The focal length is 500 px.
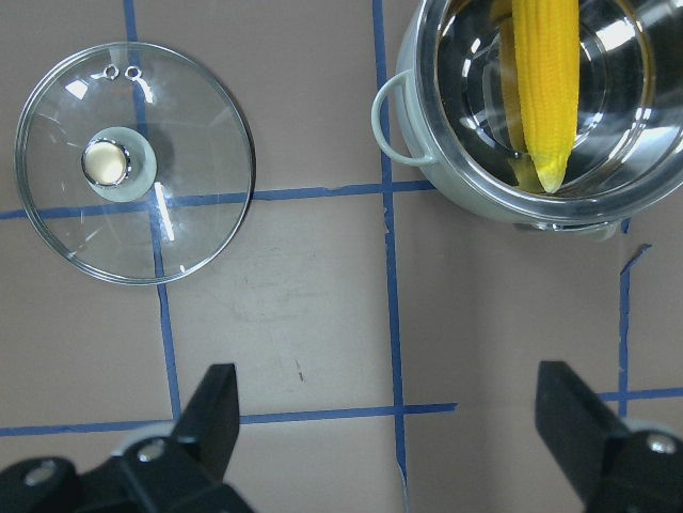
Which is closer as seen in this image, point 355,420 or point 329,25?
point 329,25

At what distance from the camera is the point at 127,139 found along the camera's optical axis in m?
0.450

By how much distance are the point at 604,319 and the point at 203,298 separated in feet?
1.361

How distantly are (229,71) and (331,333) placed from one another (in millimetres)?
280

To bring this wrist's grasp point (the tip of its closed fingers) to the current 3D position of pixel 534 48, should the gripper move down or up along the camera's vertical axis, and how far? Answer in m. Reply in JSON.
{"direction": "up", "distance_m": 0.205}

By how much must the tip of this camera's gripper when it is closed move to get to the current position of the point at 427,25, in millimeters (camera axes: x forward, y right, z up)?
(193, 43, 200)

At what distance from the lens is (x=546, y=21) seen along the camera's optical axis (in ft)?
1.297

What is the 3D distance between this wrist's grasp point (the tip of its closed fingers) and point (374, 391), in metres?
0.385

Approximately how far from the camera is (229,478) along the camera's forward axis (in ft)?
1.782

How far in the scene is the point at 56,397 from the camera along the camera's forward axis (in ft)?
1.739

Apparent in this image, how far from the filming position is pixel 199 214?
50.2 centimetres

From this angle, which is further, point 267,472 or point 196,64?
point 267,472

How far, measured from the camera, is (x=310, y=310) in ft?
1.694

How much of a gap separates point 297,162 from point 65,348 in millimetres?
312

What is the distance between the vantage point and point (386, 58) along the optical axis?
1.578 ft

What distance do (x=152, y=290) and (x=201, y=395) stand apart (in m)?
0.426

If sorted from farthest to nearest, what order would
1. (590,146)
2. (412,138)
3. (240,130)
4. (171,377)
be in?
(171,377) → (240,130) → (590,146) → (412,138)

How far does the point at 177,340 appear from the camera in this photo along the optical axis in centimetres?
52.1

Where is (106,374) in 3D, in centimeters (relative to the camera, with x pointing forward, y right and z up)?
(52.6, -25.7, -12.7)

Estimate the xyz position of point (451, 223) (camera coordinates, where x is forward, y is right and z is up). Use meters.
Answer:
(0.503, 0.103, 0.031)

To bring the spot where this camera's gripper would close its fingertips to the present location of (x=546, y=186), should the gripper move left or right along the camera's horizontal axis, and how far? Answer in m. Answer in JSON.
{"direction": "right", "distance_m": 0.159}

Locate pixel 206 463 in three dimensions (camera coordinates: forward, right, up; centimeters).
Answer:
(11.3, -3.2, -4.7)

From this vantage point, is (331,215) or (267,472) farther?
(267,472)

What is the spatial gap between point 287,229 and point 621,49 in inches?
13.54

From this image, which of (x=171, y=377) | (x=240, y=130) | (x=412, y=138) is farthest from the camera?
(x=171, y=377)

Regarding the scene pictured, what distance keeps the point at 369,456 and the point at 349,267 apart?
20.8 centimetres

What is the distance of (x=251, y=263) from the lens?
51.0cm
